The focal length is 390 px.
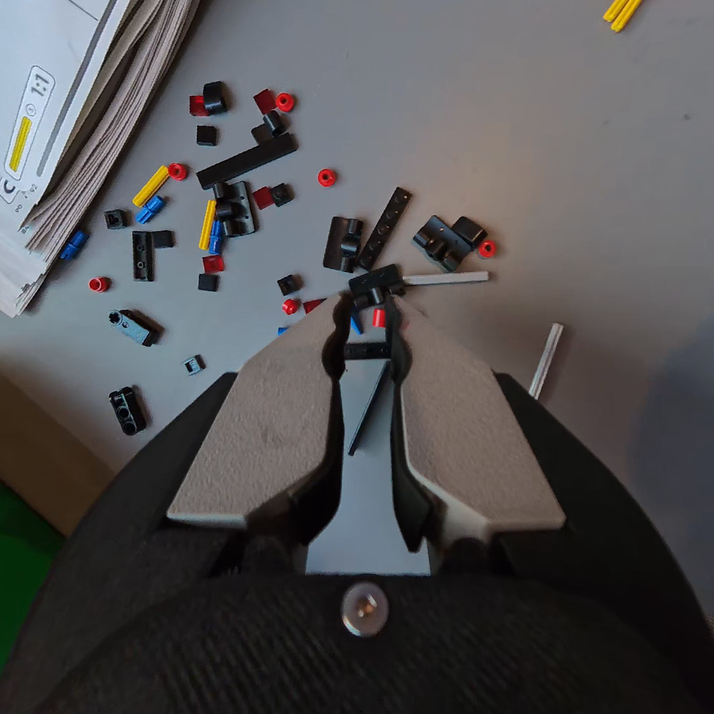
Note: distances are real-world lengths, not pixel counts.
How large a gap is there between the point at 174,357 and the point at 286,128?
12.2 centimetres

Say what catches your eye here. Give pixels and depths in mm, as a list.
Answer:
- open instruction booklet (3, 45): 156 mm
- grey table (559, 171): 169 mm

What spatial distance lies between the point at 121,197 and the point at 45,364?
0.305ft

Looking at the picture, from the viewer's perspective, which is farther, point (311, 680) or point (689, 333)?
point (689, 333)

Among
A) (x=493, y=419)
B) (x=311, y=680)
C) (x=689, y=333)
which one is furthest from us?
(x=689, y=333)

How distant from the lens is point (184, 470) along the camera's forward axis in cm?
7.4

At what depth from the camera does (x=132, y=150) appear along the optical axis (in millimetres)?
184

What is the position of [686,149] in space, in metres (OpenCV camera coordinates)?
(0.146, -0.093, 0.162)

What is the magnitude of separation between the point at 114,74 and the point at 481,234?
172 millimetres

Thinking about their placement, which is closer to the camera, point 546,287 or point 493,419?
point 493,419

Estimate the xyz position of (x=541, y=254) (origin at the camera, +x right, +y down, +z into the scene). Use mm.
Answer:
(86, -49, 175)

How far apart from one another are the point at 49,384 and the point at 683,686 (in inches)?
9.93

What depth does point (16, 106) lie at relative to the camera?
161 millimetres

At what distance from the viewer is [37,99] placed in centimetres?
15.8

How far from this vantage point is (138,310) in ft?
0.644

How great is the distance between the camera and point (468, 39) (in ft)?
0.536

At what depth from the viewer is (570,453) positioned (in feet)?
0.246

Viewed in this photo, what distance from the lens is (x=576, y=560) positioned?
59 millimetres
